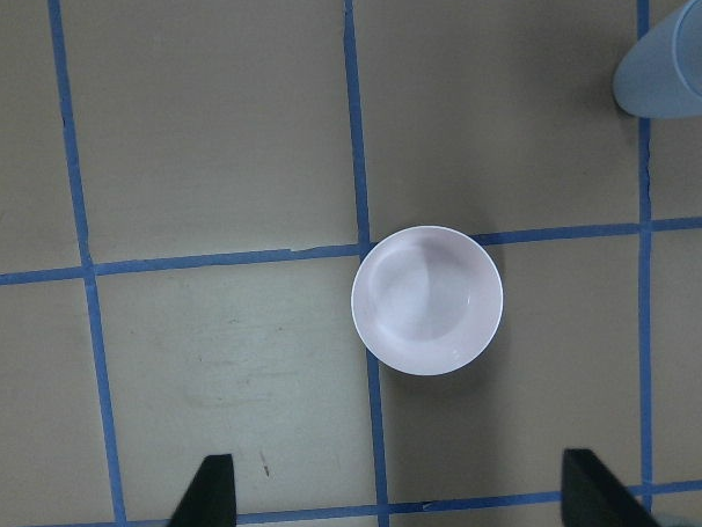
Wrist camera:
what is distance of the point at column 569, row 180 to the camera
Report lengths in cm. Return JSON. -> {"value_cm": 45.4}
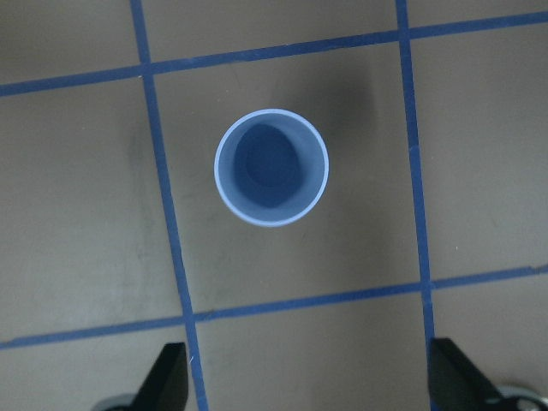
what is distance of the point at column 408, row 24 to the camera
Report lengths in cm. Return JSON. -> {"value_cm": 36.0}
